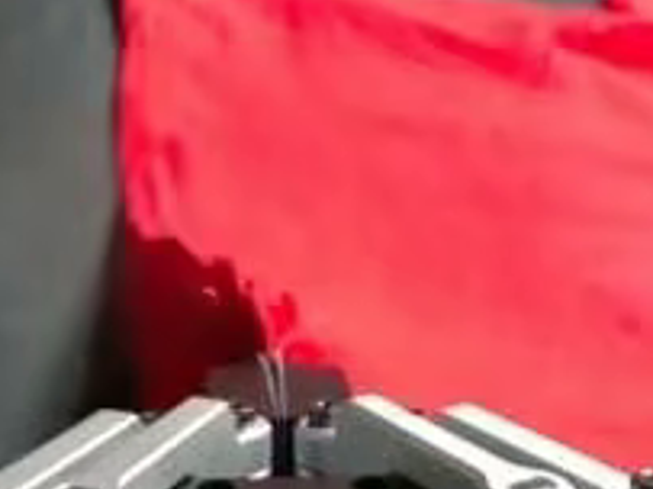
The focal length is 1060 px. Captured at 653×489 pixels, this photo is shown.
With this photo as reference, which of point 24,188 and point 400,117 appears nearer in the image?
point 24,188

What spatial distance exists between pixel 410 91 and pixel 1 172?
20.2cm

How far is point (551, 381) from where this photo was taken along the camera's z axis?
357 millimetres

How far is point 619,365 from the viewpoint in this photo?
380 mm

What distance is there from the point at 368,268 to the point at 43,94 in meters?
0.152

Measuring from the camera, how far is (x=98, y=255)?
0.357 meters

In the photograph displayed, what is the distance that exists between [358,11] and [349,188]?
140mm

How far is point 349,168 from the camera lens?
17.07 inches

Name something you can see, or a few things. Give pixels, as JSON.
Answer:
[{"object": "red hem", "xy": [262, 339]}]

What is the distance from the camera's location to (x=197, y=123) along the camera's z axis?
1.401 feet

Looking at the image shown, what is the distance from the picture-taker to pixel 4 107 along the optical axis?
16.03 inches

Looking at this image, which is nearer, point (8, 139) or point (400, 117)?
point (8, 139)

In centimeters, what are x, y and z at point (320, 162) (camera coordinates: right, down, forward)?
(-0.3, -3.4, 43.2)

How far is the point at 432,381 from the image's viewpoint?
13.11 inches

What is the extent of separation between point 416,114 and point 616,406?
0.175m

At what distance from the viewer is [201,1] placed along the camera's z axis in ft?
1.653

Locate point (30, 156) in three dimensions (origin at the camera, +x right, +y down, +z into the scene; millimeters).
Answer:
(-111, -33, 388)
